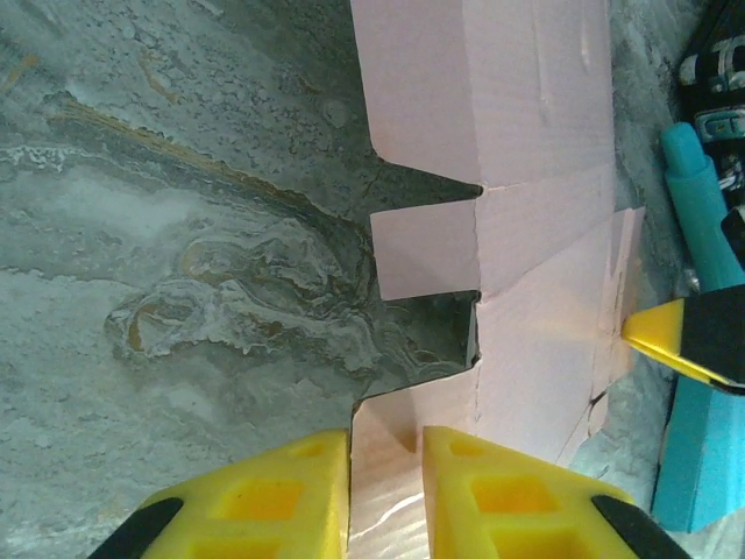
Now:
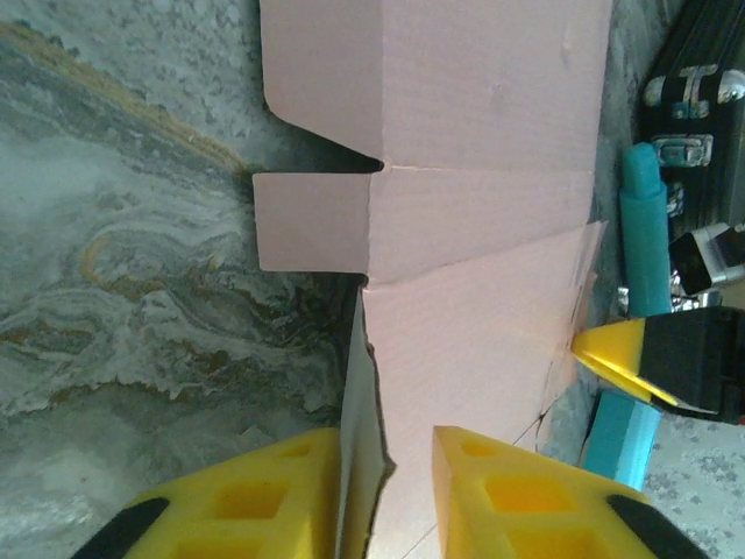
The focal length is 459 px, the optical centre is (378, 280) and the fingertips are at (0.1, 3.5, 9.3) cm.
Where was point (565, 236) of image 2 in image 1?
[601, 228]
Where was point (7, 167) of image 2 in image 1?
[139, 209]
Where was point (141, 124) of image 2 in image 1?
[210, 174]
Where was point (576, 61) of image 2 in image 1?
[591, 65]
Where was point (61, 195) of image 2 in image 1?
[168, 222]
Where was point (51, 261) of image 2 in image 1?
[166, 263]
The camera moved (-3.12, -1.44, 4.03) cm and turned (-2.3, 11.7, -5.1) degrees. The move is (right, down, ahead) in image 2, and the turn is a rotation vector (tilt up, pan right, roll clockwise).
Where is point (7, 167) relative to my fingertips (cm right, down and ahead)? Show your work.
Match in image 1: (139, 209)
Lens distortion: small
With the camera's turn undone = (139, 209) rotated by (2.3, -11.7, 5.1) degrees = (11, 149)
Shift in y = 149 - 167 = -18 px
Pixels from centre = 149 - 280 = -131 px
Depth = (focal length * move down - pixels from centre * move ahead) / shift = (459 * (-1.44) - (-131) * 4.03) / (-18) = (-660.96 - (-527.93)) / (-18) = -133.03 / (-18) = 7.4 cm
Right of the camera = (x - centre x) * depth / focal length = (7 - 378) * 7.4 / 459 = -6.0 cm
Down from the camera = (y - centre y) * depth / focal length = (167 - 280) * 7.4 / 459 = -1.8 cm
From the fingertips = (right, down, depth) - fingertips = (-6.0, -1.8, 7.4) - (0.1, 3.5, 9.3) = (-6.1, -5.3, -1.9) cm
Would closing now pinch that exact spot? no
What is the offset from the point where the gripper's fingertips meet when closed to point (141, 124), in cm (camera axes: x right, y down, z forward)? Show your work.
Match in image 1: (210, 174)
Lens distortion: small, but the parallax is too slight for a reliable depth
Estimated depth: about 9.2 cm
Right of the camera = (x - centre x) * depth / focal length = (141 - 378) * 9.2 / 459 = -4.8 cm
Down from the camera = (y - centre y) * depth / focal length = (124 - 280) * 9.2 / 459 = -3.1 cm
From the fingertips = (right, down, depth) - fingertips = (-4.8, -3.1, 9.2) - (0.1, 3.5, 9.3) = (-4.9, -6.6, -0.1) cm
Would closing now pinch that exact spot? no
